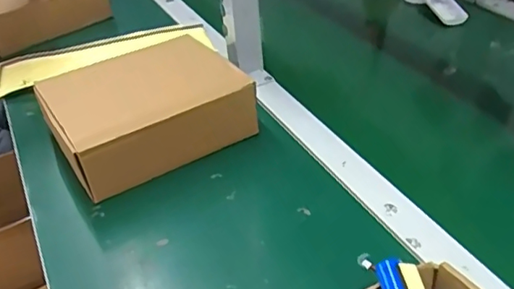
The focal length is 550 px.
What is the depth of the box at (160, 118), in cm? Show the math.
Edges: (59, 147), (243, 71)
Actual span ≈ 23.9 cm
Apparent span = √((243 − 59)² + (147 − 71)²) = 199 px
Depth = focal length × actual span / apparent span = 550 × 23.9 / 199 = 66.1 cm
